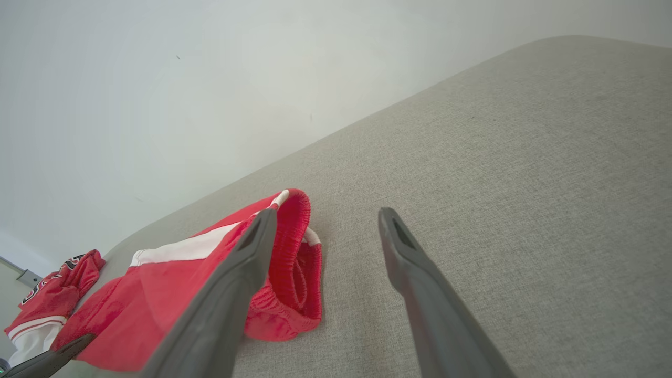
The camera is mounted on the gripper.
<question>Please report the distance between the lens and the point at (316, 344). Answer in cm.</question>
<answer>17.6cm</answer>
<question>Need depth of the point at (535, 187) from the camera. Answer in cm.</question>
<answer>17.6cm</answer>
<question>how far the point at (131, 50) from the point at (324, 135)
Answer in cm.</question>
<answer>42.1cm</answer>
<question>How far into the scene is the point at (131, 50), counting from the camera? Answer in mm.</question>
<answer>493mm</answer>
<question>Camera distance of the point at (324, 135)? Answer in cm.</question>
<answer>59.6cm</answer>
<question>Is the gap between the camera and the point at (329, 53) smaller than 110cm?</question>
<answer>yes</answer>
